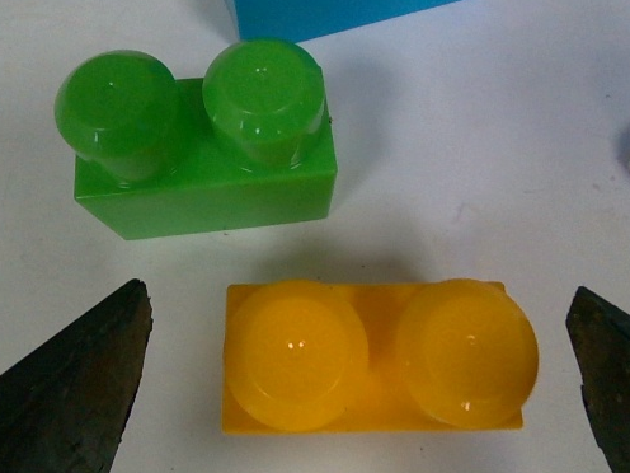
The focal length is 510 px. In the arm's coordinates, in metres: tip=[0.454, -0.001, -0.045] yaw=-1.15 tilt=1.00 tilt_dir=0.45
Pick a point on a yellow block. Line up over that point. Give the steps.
Yellow block: pixel (375, 356)
Going straight down, the gripper lands at: (357, 306)
Gap right in the picture: about 0.003 m
Gap up in the picture: about -0.010 m
Picture right, in the arm's axes = (cos(yaw), sin(yaw)) = (cos(-1.15), sin(-1.15)) = (0.408, -0.913)
Picture up, in the arm's axes = (-sin(yaw), cos(yaw)) = (0.913, 0.408)
Move = gap right * picture right + gap up * picture up = 0.003 * (0.408, -0.913) + (-0.010) * (0.913, 0.408) = (-0.008, -0.007) m
Target = tip + move = (0.454, -0.001) + (-0.008, -0.007) = (0.446, -0.008) m
Length of the move = sqrt((-0.008)^2 + (-0.007)^2) = 0.011 m
Already lined up (within 0.02 m)? 0.011 < 0.02, so yes
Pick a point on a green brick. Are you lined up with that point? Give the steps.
Green brick: pixel (208, 143)
Going straight down, the gripper lands at: (357, 306)
Gap right in the picture: about -0.033 m
Gap up in the picture: about 0.038 m
Picture right, in the arm's axes = (cos(yaw), sin(yaw)) = (cos(-1.15), sin(-1.15)) = (0.408, -0.913)
Picture up, in the arm's axes = (-sin(yaw), cos(yaw)) = (0.913, 0.408)
Move = gap right * picture right + gap up * picture up = -0.033 * (0.408, -0.913) + 0.038 * (0.913, 0.408) = (0.021, 0.046) m
Target = tip + move = (0.454, -0.001) + (0.021, 0.046) = (0.475, 0.045) m
Length of the move = sqrt(0.021^2 + 0.046^2) = 0.051 m
Lined up (within 0.02 m)? 0.051 >= 0.02, so no
